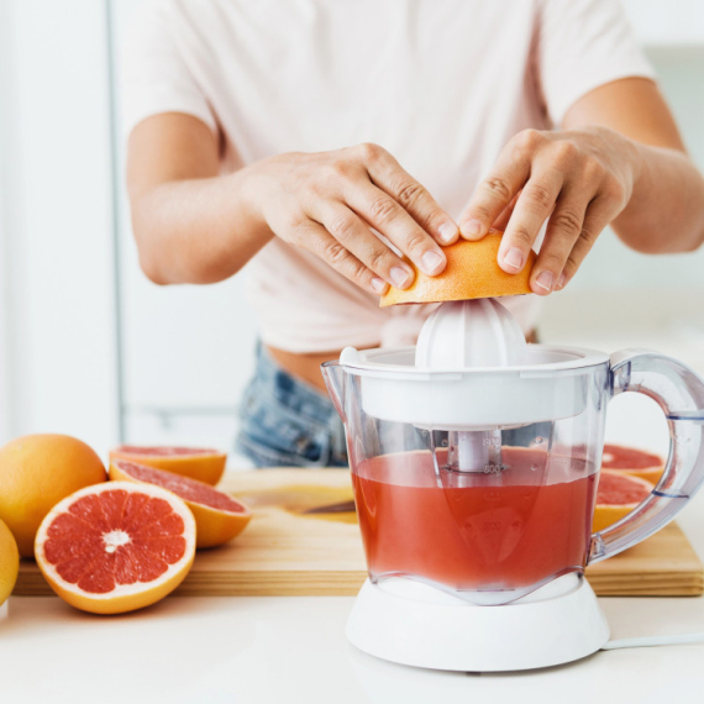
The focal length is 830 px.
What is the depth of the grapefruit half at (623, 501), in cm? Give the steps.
Endpoints: (603, 469), (602, 529)
Actual size ≈ 5.7 cm
Apparent size = √((603 − 602)² + (529 − 469)²) = 60 px
Distance = focal length × actual size / apparent size = 830 × 5.7 / 60 = 78.8 cm
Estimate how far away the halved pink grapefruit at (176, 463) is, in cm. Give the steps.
Endpoints: (112, 449), (222, 475)
Actual size ≈ 12.2 cm
Apparent size = √((222 − 112)² + (475 − 449)²) = 113 px
Distance = focal length × actual size / apparent size = 830 × 12.2 / 113 = 89.6 cm
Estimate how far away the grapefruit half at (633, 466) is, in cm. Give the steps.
Endpoints: (602, 452), (663, 471)
Actual size ≈ 7.1 cm
Apparent size = √((663 − 602)² + (471 − 452)²) = 64 px
Distance = focal length × actual size / apparent size = 830 × 7.1 / 64 = 92.1 cm
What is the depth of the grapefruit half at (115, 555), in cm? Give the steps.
Endpoints: (34, 547), (195, 547)
Actual size ≈ 12.8 cm
Apparent size = 195 − 34 = 161 px
Distance = focal length × actual size / apparent size = 830 × 12.8 / 161 = 66.0 cm
